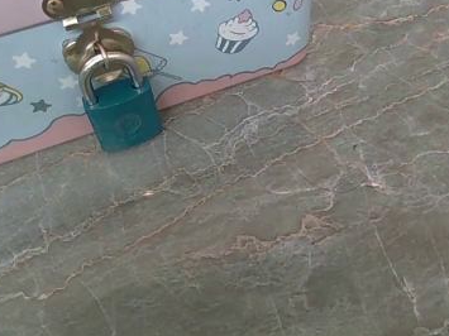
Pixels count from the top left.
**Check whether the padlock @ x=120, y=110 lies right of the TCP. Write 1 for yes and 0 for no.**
0

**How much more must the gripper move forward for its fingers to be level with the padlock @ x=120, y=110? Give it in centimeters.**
Roughly 9.1 cm.

